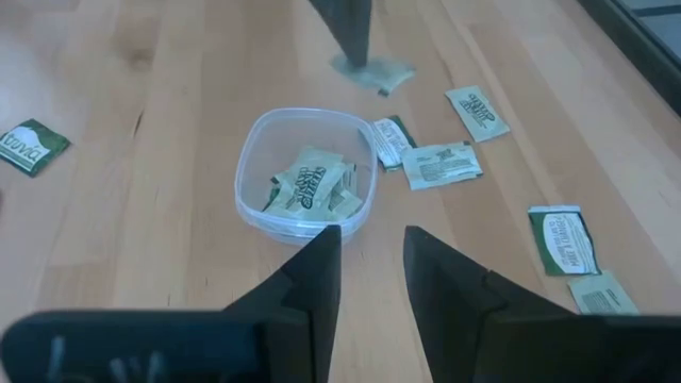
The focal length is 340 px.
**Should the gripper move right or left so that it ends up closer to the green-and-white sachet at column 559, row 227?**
right

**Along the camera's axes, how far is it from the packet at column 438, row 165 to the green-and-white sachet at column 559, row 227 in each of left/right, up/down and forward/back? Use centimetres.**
8.1 to the right / 4.7 down / 2.6 back

